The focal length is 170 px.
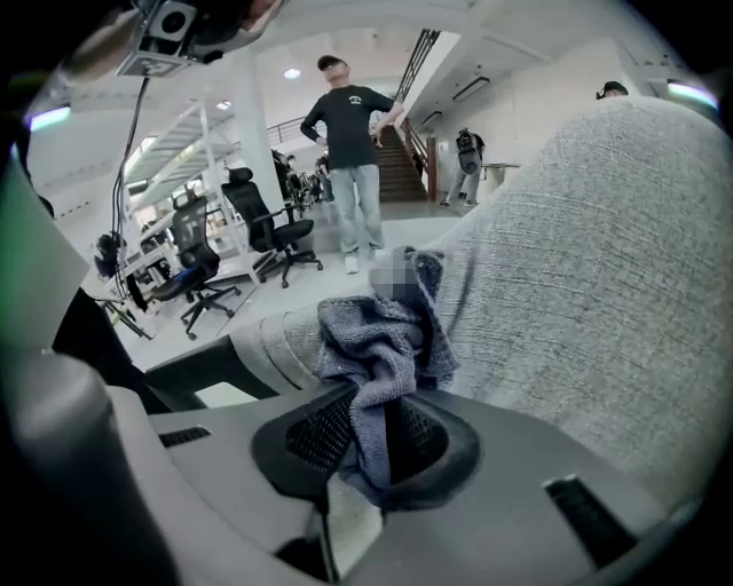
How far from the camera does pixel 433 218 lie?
2.023 meters

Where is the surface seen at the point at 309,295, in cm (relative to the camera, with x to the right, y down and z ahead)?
(-50.8, -1.0, 141.3)

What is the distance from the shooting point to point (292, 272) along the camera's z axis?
181.3 cm

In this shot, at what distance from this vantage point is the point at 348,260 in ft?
5.469

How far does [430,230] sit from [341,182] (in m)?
1.292

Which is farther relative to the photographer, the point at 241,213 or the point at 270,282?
the point at 270,282

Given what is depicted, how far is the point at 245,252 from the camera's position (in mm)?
1561

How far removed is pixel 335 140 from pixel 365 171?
34.1 cm

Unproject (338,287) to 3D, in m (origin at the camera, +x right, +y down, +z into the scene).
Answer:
(-0.272, -0.078, 1.464)

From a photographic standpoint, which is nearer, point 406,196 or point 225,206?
point 225,206

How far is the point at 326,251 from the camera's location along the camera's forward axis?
219.7 centimetres

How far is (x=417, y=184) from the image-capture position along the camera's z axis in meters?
3.648

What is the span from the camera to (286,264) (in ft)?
5.503

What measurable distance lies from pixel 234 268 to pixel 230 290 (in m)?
0.408

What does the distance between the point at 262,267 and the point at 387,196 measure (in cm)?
302.1

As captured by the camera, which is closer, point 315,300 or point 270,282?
point 315,300

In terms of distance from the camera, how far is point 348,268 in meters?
1.633
